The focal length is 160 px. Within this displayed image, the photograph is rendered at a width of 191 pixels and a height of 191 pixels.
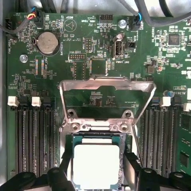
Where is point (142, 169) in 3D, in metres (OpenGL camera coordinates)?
(0.032, -0.051, -0.108)

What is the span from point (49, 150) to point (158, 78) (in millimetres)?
130

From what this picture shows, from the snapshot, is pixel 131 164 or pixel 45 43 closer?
pixel 131 164

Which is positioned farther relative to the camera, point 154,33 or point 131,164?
point 154,33

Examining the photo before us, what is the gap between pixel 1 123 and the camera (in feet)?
0.475

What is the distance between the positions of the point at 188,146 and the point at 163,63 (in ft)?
0.265

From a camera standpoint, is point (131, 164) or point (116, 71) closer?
point (131, 164)

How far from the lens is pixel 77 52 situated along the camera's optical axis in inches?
6.09

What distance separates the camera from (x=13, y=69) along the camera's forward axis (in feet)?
0.496

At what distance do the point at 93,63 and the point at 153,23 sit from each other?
2.52 inches

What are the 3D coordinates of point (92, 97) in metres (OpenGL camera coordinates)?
(-0.003, -0.001, -0.157)

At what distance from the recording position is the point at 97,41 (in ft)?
0.510

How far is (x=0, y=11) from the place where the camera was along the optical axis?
141 mm

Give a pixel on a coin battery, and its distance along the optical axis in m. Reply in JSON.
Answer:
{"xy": [46, 43], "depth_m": 0.147}

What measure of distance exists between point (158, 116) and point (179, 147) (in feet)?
0.114

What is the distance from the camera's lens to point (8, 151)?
15.2 cm

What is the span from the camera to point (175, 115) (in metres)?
0.156

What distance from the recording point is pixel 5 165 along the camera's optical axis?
0.499 ft
